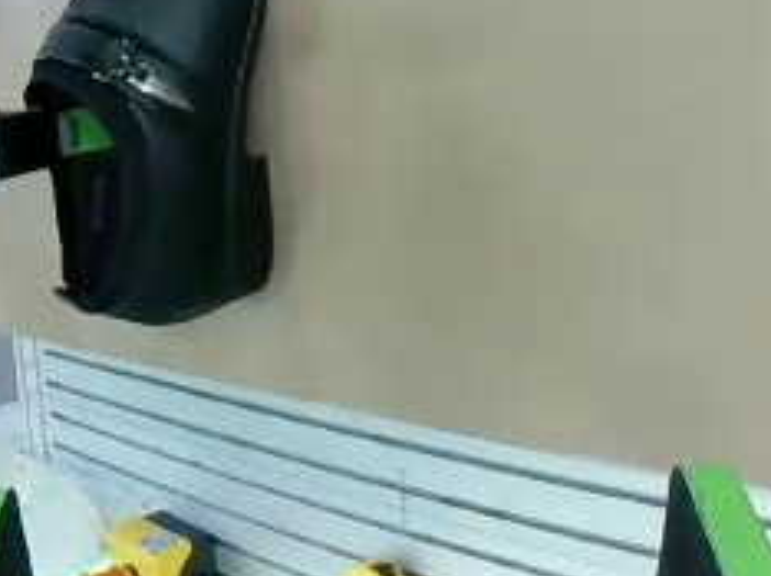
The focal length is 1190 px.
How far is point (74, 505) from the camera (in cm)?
101.7
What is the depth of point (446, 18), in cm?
48.9
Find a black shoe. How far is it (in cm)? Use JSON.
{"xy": [169, 222], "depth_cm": 54.8}
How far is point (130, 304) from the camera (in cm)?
56.4
